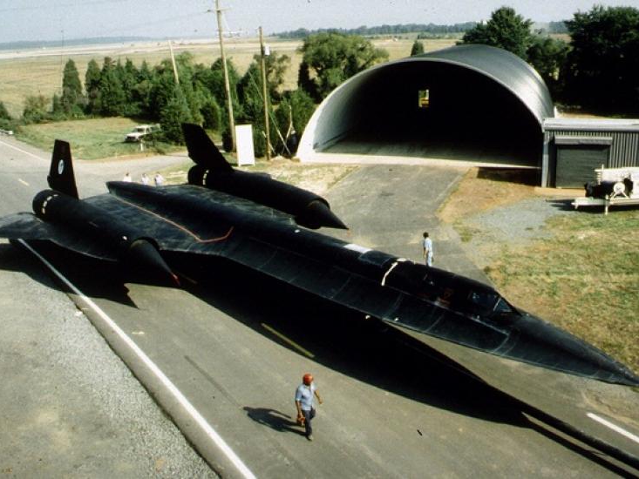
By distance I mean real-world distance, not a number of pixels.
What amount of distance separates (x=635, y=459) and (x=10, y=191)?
34514 millimetres

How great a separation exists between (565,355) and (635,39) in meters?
57.2

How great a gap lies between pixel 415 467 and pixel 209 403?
5.01 metres

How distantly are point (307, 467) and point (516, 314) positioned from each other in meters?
5.90

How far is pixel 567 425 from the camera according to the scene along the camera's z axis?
38.7 ft

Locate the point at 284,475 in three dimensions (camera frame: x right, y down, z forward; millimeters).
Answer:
(-665, 4500, 10779)

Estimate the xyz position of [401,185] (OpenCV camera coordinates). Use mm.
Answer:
(4824, -3156, 33186)

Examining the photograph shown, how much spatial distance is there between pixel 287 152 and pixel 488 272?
26004 millimetres

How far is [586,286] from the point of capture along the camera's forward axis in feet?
61.8

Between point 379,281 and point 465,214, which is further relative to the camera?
point 465,214

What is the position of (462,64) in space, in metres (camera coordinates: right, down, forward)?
(8.81, -10.77, 34.72)

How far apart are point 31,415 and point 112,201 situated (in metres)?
11.8

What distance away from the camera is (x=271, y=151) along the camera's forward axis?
43.6m

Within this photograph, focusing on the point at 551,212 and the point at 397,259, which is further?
the point at 551,212

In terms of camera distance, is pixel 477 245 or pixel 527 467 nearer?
pixel 527 467

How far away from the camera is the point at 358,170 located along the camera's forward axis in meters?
37.5

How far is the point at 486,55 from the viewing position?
43.2 meters

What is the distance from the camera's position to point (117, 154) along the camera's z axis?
46.5 meters

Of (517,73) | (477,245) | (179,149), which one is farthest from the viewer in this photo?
(179,149)

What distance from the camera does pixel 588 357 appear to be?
38.7ft

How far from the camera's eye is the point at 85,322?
17489 mm

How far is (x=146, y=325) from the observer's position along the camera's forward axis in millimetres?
17225

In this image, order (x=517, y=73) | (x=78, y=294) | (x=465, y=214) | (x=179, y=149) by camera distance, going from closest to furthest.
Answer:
(x=78, y=294) → (x=465, y=214) → (x=517, y=73) → (x=179, y=149)
